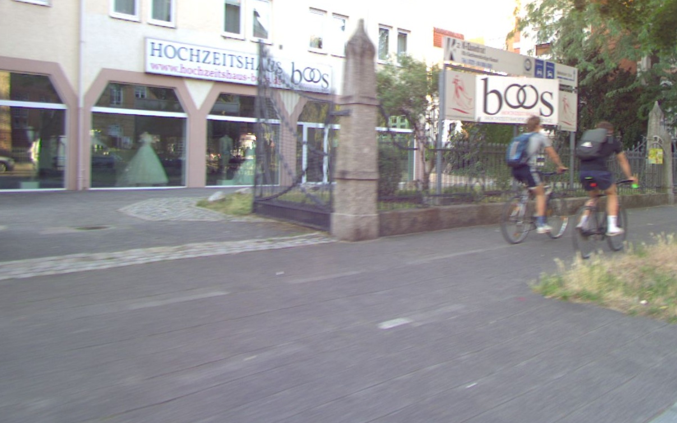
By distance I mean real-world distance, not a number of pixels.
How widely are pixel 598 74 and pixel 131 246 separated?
25.1 m

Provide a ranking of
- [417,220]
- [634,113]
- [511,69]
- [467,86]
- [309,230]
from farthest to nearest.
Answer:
[634,113] → [511,69] → [467,86] → [417,220] → [309,230]

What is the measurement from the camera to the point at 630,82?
82.9 ft

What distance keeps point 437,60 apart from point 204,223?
6148 millimetres

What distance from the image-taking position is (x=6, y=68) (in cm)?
1462

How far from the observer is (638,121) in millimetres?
25140

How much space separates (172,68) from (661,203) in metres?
14.5

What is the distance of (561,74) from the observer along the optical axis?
1404 cm

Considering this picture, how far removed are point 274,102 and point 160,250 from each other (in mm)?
3983

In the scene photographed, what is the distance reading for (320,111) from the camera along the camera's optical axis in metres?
8.55

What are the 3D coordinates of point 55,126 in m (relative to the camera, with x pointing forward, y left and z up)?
(15.51, 7.78, 2.26)

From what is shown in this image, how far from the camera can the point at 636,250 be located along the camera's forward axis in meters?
7.00

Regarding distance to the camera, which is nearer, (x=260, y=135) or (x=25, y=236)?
(x=25, y=236)

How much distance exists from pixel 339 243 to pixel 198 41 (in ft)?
40.8

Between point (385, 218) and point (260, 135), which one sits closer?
point (385, 218)

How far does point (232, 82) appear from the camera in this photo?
18498mm

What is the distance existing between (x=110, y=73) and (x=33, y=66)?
1.94 meters

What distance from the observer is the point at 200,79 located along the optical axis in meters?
17.8

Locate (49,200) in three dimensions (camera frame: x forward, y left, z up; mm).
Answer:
(12350, 6261, 247)

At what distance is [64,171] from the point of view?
1568 cm

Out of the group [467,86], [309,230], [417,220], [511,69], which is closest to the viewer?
[309,230]

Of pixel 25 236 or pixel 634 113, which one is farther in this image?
pixel 634 113

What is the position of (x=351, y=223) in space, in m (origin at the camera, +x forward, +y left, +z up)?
(8.00, -0.18, -0.17)
